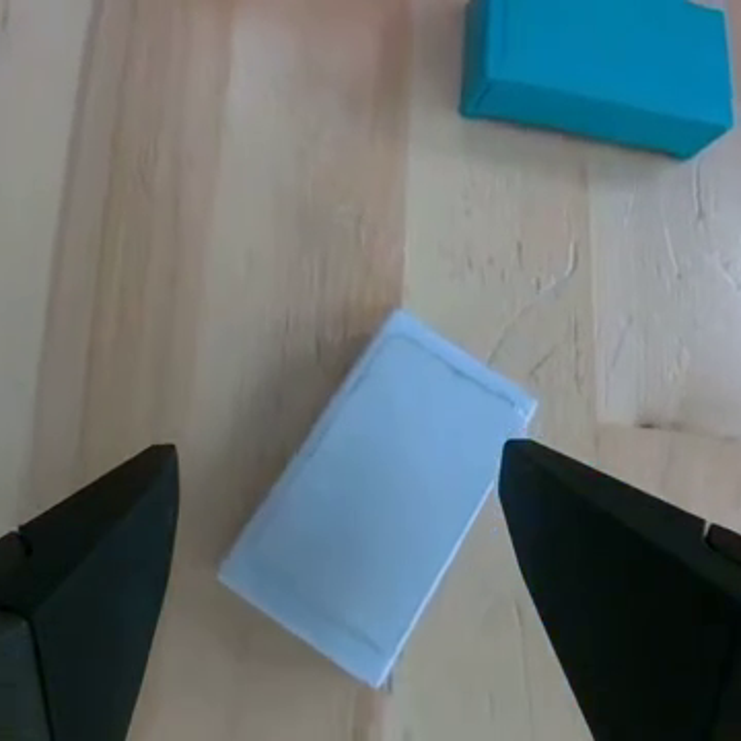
[request] If the two objects switched spots, which would shift left in the camera's view, the white eraser block at (348, 542) or the teal block at (606, 71)? Answer in JSON.
[reply] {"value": "the teal block"}
[request] To crop the teal block at (606, 71) out of this picture while leaving the white eraser block at (348, 542) in, which edge, right or left, should the crop come from? Answer in JSON.
[reply] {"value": "right"}
